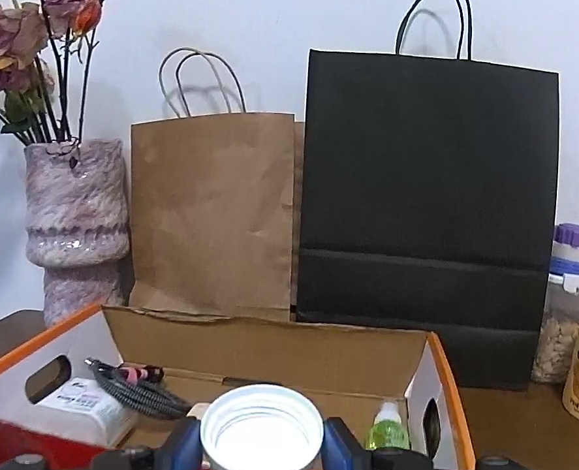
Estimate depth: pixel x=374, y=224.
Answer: 46.8 cm
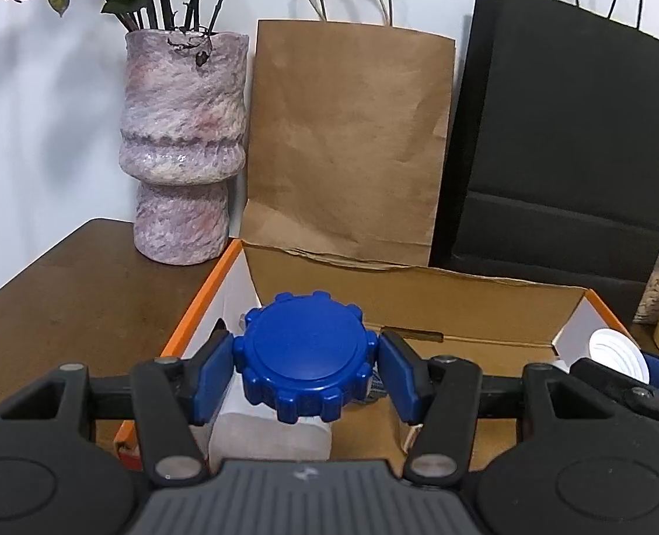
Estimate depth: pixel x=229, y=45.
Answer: 35.8 cm
